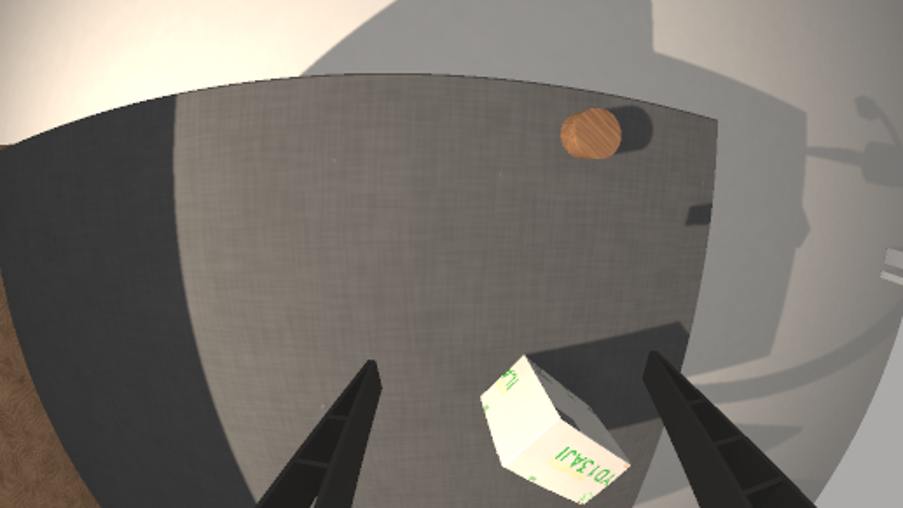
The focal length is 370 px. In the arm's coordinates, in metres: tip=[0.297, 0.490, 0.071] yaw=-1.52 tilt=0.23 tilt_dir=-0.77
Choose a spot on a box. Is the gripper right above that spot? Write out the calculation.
Box: pixel (551, 435)
Spot straight below the gripper: (466, 269)
Error right in the picture ≈ 0.039 m
Error up in the picture ≈ -0.087 m
Picture right, in the arm's axes = (cos(yaw), sin(yaw)) = (cos(-1.52), sin(-1.52)) = (0.051, -0.999)
Picture up, in the arm's axes = (-sin(yaw), cos(yaw)) = (0.999, 0.051)
Move = error right · picture right + error up · picture up = 0.039 · (0.051, -0.999) + (-0.087) · (0.999, 0.051) = (-0.085, -0.043) m
Target = tip + move = (0.297, 0.490) + (-0.085, -0.043) = (0.212, 0.447) m
Length of the move = √((-0.085)² + (-0.043)²) = 0.095 m
Lined up (within 0.02 m)? 0.095 ≥ 0.02, so no
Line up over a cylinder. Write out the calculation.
Cylinder: pixel (591, 133)
Spot straight below the gripper: (466, 269)
Error right in the picture ≈ 0.080 m
Error up in the picture ≈ 0.094 m
Picture right, in the arm's axes = (cos(yaw), sin(yaw)) = (cos(-1.52), sin(-1.52)) = (0.051, -0.999)
Picture up, in the arm's axes = (-sin(yaw), cos(yaw)) = (0.999, 0.051)
Move = error right · picture right + error up · picture up = 0.080 · (0.051, -0.999) + 0.094 · (0.999, 0.051) = (0.098, -0.075) m
Target = tip + move = (0.297, 0.490) + (0.098, -0.075) = (0.395, 0.415) m
Length of the move = √(0.098² + (-0.075)²) = 0.123 m
Lined up before moving (within 0.02 m)? 0.123 ≥ 0.02, so no
